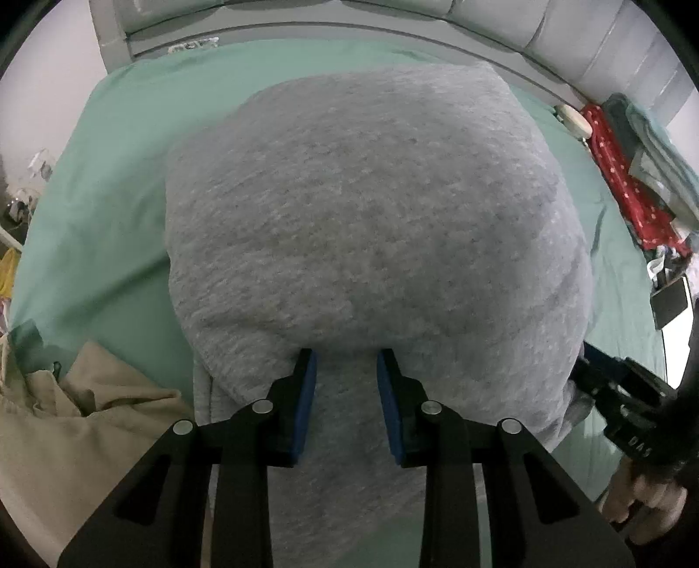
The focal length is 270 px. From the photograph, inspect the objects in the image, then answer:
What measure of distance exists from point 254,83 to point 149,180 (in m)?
0.172

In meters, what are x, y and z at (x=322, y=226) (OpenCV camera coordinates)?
(-0.010, -0.026, 0.111)

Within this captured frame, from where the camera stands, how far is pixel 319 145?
0.113 m

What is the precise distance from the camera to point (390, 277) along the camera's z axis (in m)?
0.109

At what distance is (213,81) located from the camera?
234 mm

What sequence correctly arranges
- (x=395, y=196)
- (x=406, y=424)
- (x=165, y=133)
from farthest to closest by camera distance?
(x=165, y=133) > (x=395, y=196) > (x=406, y=424)

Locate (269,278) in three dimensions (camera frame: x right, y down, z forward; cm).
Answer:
(-3.3, -0.4, 11.3)

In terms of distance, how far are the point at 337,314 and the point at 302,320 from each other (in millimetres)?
15

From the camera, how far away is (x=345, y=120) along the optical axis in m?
0.113

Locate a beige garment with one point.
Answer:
(88, 419)

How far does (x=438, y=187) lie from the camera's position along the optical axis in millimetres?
104

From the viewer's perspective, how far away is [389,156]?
0.108m

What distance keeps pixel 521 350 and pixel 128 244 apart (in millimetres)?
271

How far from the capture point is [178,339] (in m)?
0.152

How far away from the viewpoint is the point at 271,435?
0.238 ft

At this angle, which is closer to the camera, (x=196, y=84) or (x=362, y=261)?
(x=362, y=261)

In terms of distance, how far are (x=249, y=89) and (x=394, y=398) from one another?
33.1 cm

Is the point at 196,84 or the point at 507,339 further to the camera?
the point at 196,84
